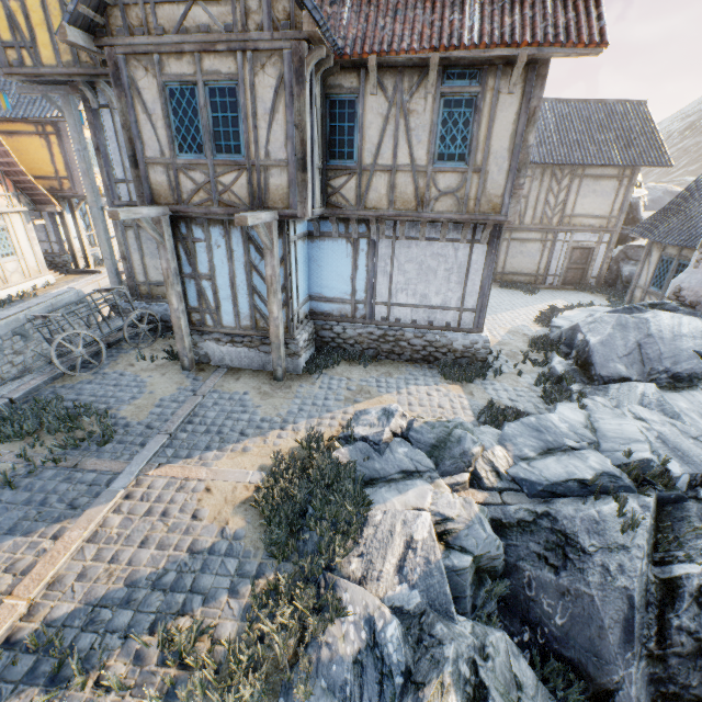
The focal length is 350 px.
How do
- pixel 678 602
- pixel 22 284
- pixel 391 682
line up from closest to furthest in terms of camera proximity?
pixel 391 682
pixel 678 602
pixel 22 284

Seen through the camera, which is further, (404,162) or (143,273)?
(143,273)

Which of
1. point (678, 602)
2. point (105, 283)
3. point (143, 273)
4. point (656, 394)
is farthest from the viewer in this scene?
point (105, 283)

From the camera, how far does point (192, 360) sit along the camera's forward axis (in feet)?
31.2

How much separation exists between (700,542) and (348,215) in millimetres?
9025

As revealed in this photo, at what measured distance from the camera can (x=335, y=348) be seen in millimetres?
10555

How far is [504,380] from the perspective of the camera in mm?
9492

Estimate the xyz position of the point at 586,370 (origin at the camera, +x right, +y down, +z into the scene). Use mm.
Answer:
(6284, 513, 9375)

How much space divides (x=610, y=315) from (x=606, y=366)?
1.95m

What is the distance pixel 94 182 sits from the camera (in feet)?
34.7

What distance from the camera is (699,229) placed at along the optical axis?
1241 cm

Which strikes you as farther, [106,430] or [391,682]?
[106,430]

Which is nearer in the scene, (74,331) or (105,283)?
(74,331)

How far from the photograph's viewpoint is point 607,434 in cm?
696

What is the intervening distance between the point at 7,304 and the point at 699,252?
24.9 m

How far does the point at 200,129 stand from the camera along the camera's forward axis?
7.27 m

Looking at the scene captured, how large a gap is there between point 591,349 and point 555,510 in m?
5.77

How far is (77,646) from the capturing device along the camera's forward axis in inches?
151

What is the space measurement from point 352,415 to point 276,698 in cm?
432

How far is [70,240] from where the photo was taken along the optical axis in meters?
18.3

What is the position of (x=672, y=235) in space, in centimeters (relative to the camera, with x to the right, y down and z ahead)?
(1212, -436, 1322)

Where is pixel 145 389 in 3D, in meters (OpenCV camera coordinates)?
(-5.03, 0.95, 8.59)

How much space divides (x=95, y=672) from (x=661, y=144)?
972 inches
